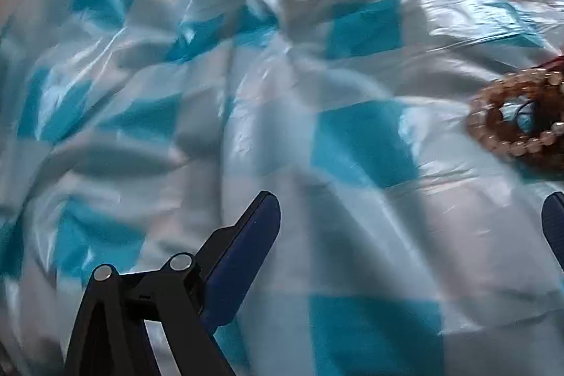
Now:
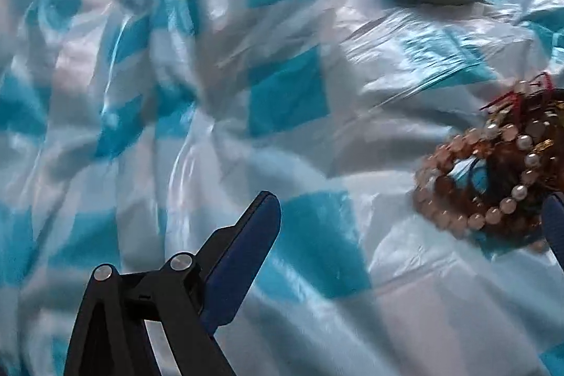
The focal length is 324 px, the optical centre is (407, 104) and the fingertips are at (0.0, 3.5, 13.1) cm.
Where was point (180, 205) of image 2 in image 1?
[249, 98]
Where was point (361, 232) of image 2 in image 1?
[416, 138]
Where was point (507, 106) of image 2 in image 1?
[555, 63]
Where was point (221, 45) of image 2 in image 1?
out of view
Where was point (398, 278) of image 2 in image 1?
[444, 175]
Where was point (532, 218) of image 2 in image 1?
out of view
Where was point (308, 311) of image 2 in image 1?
[356, 194]
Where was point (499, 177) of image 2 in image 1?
[542, 120]
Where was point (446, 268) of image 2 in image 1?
[487, 179]
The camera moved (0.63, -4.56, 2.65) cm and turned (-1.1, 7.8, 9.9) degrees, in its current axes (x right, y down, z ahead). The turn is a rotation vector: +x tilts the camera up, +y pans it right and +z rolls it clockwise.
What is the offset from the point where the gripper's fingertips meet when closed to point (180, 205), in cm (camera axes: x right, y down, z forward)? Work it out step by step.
Match in image 1: (249, 98)
Lens distortion: too large to triangulate
Depth ≈ 14.2 cm
Right of the camera ≈ -12.8 cm
Down from the camera ≈ 5.7 cm
Offset = (right, down, depth) - fingertips = (-12.8, 5.7, 14.2) - (0.0, 3.5, 13.1) = (-12.8, 2.2, 1.1) cm
Between the fingers? no
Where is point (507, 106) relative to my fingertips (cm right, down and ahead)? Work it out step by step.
Match in image 1: (555, 63)
Lens distortion: too large to triangulate
Depth ≈ 17.9 cm
Right of the camera ≈ 5.7 cm
Down from the camera ≈ 0.1 cm
Offset = (right, down, depth) - fingertips = (5.7, 0.1, 17.9) - (0.0, 3.5, 13.1) = (5.7, -3.4, 4.8) cm
Between the fingers? no
